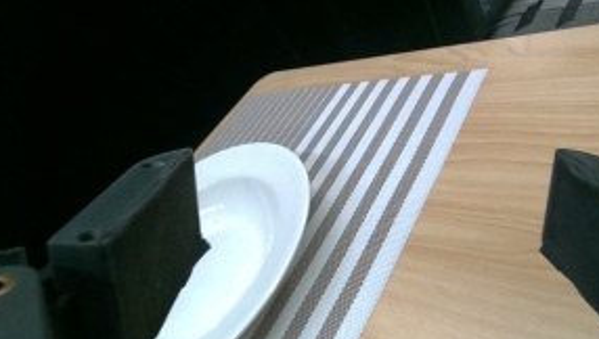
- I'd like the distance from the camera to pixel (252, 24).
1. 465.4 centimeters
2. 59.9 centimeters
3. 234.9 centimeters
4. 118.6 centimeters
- 4. 118.6 centimeters
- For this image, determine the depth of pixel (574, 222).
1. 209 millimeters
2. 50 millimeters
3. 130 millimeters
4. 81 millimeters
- 4. 81 millimeters
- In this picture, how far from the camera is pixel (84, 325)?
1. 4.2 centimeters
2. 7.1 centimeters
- 2. 7.1 centimeters
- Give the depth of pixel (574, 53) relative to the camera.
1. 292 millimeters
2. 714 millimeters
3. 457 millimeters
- 1. 292 millimeters
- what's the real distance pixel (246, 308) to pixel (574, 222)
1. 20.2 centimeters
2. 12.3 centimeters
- 1. 20.2 centimeters
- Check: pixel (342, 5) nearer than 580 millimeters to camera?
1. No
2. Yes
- 1. No
